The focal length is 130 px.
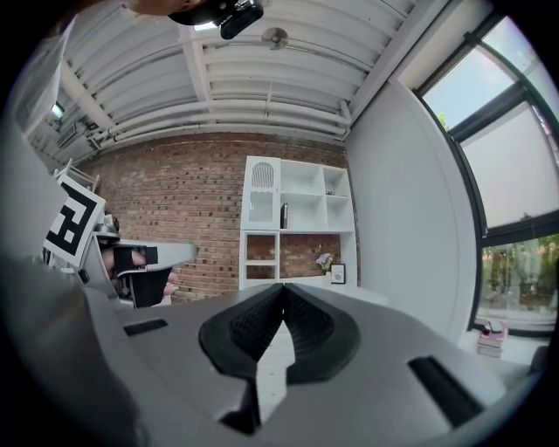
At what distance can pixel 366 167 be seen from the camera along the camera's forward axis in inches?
50.09

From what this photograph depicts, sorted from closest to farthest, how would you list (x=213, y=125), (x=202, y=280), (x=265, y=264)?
(x=265, y=264), (x=202, y=280), (x=213, y=125)

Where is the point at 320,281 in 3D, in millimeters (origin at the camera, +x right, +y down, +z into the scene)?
(371, 589, 1200)

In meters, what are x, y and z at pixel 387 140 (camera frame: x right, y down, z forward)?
(1.008, -0.781, 0.945)

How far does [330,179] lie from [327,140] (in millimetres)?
727

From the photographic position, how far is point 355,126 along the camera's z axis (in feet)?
4.474

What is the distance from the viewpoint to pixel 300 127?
1.412 meters

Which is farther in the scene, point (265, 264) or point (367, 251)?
point (367, 251)

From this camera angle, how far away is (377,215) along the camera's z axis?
3.773 ft

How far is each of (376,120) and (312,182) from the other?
3.305 ft

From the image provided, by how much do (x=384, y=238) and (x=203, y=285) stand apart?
1801 mm

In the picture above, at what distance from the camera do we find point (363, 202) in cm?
134.9

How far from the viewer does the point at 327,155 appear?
5.197 feet

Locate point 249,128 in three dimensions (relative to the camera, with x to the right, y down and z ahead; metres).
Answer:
(-0.413, -1.171, 1.440)

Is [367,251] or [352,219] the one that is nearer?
[352,219]

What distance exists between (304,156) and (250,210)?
103.4 centimetres

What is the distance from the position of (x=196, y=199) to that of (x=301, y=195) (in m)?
1.086

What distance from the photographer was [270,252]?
4.123 feet

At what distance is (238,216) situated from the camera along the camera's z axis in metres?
1.277

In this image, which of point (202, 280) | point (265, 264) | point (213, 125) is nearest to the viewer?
point (265, 264)

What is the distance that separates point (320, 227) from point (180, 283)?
1490 millimetres

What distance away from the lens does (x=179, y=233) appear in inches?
45.52

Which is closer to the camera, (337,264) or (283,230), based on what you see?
(283,230)
